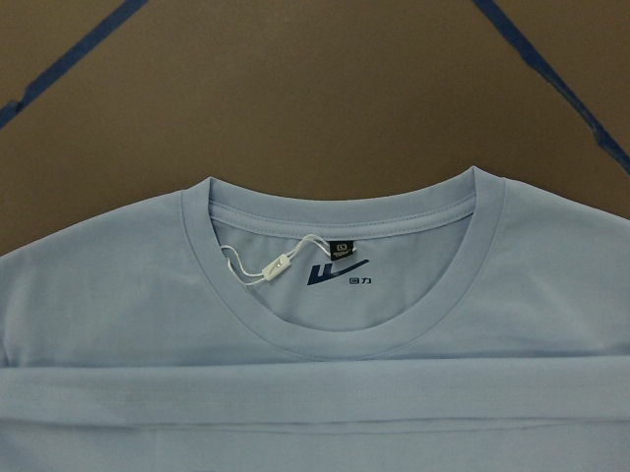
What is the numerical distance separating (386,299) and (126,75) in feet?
0.71

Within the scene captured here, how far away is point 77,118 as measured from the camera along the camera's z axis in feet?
0.95

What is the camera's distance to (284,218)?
11.15 inches

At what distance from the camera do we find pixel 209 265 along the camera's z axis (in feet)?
0.93

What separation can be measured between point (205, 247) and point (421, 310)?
5.50 inches

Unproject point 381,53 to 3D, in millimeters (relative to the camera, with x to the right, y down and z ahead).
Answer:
(41, -113, 284)

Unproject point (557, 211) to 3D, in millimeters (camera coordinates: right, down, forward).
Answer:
(147, -14, 277)

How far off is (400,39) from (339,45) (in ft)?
0.12

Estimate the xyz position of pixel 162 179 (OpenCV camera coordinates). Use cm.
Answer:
(-9.7, -3.5, 28.7)

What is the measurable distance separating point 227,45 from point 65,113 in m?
0.11

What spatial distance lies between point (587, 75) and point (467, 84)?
0.07m

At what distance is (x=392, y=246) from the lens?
0.922 feet

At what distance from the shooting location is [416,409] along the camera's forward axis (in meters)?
0.28

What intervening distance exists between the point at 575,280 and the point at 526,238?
3.9cm

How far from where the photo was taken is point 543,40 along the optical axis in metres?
0.28

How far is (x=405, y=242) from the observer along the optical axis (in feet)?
0.92

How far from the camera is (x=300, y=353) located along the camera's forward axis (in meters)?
0.28

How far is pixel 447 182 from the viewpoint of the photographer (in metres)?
0.28
